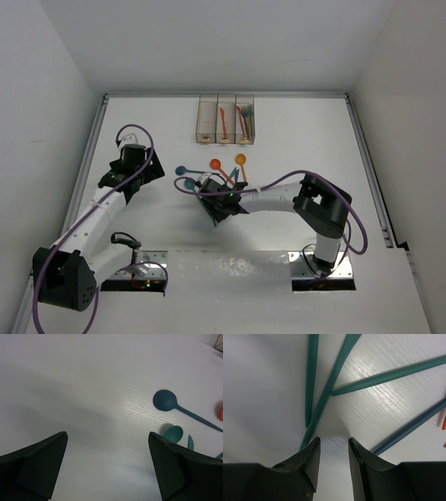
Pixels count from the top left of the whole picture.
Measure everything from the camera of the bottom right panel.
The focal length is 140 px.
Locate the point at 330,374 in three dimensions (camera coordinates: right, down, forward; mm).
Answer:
(-6, -41, 130)

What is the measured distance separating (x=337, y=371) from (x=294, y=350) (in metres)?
0.042

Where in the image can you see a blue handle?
[411,426]

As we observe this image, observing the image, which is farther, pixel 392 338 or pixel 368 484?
pixel 392 338

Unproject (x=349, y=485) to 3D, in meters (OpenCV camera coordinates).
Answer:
(0.018, 0.090, 0.182)

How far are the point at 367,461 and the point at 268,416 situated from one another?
0.114 metres

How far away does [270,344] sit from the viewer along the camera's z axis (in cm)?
12.0

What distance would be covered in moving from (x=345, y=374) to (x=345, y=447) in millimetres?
80

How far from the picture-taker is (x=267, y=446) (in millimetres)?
159

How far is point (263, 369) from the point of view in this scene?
0.127 metres

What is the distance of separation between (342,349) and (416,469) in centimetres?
11.5

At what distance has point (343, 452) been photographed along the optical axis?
0.531ft

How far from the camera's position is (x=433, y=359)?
0.126m

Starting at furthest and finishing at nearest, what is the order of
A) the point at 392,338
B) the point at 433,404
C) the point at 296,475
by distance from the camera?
1. the point at 433,404
2. the point at 392,338
3. the point at 296,475

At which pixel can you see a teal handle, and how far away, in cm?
(327,393), 13.5 cm

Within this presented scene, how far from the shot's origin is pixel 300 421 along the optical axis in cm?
14.7

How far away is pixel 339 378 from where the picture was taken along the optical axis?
0.131 m

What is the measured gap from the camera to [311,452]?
0.098 m

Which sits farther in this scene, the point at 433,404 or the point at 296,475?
the point at 433,404
